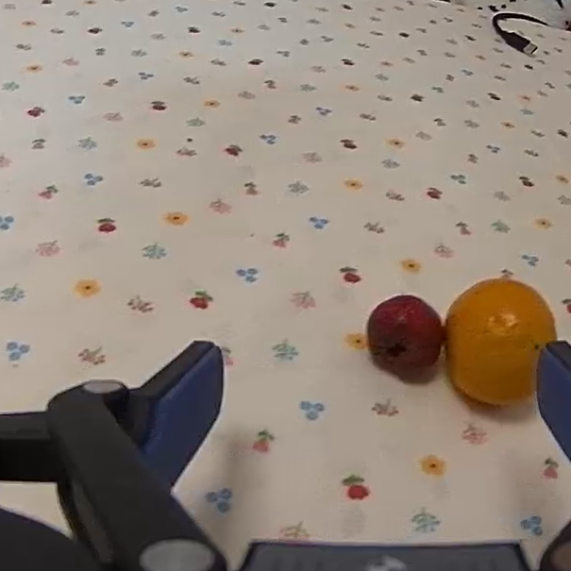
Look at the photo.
Suppose two grippers wait at opposite side edges of the image. Which one, right or left, has the shorter reach to the small red fruit at pixel (404,332)?
Right.
If the camera had to face the small red fruit at pixel (404,332) squarely, which way would it rotate, right or left?
Right.
